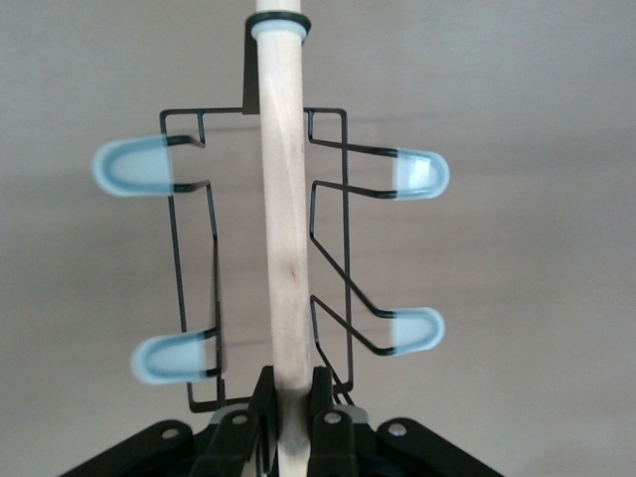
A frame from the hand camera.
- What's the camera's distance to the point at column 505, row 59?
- Roughly 0.375 meters.
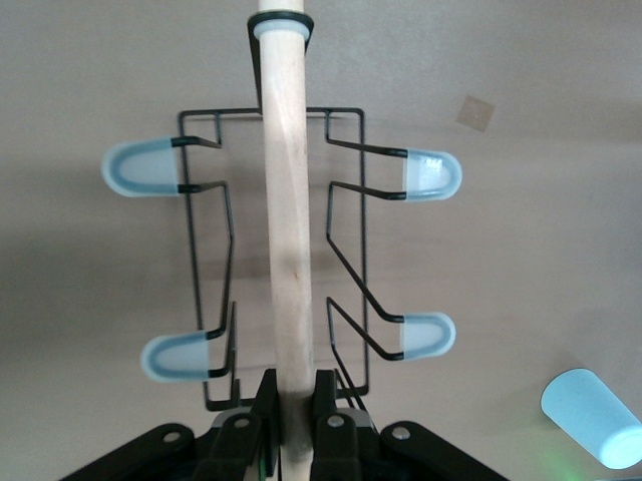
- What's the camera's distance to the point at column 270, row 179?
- Roughly 0.126 meters.
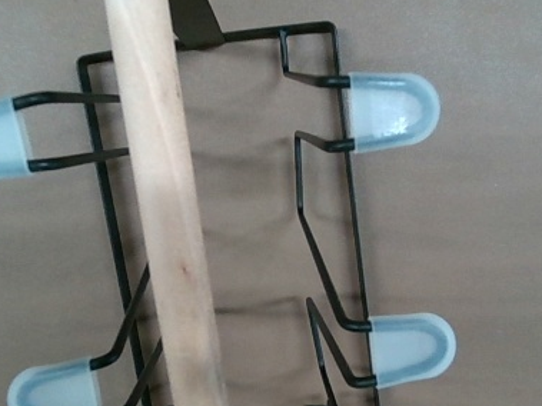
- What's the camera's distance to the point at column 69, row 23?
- Roughly 0.288 meters.
